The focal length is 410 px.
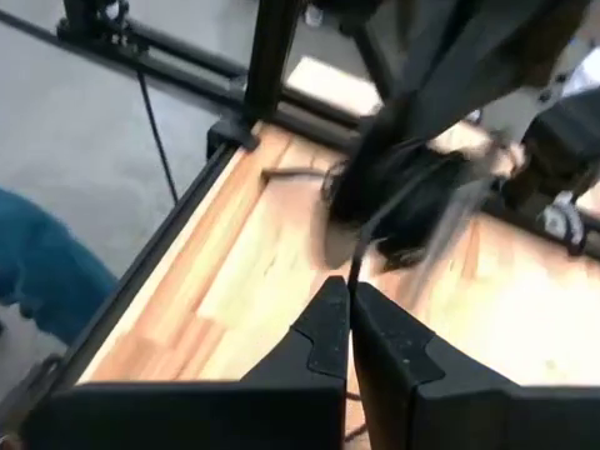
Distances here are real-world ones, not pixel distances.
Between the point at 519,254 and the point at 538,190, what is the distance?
81mm

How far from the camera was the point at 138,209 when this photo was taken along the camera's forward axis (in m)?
1.284

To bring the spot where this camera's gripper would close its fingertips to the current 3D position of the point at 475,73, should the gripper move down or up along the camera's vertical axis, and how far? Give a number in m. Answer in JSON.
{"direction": "up", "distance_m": 0.070}

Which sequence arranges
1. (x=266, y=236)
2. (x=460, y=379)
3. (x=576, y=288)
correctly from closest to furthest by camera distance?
(x=460, y=379)
(x=266, y=236)
(x=576, y=288)

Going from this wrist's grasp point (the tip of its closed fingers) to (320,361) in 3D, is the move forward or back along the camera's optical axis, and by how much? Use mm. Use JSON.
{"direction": "back", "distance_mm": 46}

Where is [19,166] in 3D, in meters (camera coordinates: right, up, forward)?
(-0.877, 0.181, 1.280)

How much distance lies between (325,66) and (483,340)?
456mm

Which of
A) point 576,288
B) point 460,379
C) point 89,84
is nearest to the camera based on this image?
point 460,379

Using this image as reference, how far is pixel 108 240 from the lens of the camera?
47.17 inches

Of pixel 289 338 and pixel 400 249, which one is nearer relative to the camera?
pixel 289 338

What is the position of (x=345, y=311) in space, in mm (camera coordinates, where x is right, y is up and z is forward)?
(9, -18, 84)

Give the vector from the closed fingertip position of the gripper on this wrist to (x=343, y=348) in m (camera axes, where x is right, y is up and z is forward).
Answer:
(-0.006, -0.002, -0.041)

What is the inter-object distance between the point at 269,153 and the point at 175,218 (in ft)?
0.478

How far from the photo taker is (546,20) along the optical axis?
5.44 inches

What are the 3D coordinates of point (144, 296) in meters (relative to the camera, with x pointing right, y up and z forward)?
(-0.135, -0.063, 0.354)

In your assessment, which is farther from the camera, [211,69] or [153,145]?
[153,145]

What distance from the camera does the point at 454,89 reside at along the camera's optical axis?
13.5cm

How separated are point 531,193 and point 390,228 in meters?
0.424

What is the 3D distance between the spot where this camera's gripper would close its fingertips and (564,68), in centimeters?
13.1

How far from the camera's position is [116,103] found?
1.533 metres

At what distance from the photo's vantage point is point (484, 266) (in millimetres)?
466

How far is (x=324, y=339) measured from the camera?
0.232ft

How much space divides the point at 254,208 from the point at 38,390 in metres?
0.245

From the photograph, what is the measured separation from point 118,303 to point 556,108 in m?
0.474

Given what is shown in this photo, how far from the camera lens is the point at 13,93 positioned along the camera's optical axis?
1.449 meters

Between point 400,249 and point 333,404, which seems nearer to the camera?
point 333,404

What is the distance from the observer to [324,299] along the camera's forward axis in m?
0.091
